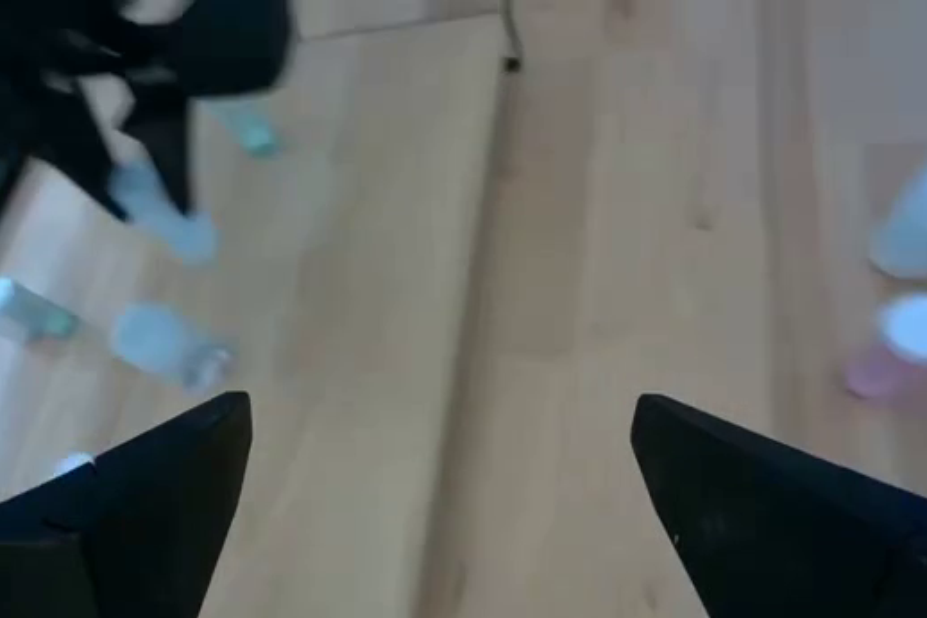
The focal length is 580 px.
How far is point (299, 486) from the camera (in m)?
0.294
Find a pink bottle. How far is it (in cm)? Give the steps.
Position in the image: (913, 346)
Edges: (881, 312), (919, 377)
Span in the image = sqrt((919 - 881)**2 + (377 - 312)**2) = 75 px
True span ~ 3.0 cm
Depth = focal length * true span / span in the image = 580 * 3.0 / 75 = 23.2 cm
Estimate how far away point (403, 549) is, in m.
0.266
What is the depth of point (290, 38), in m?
0.211
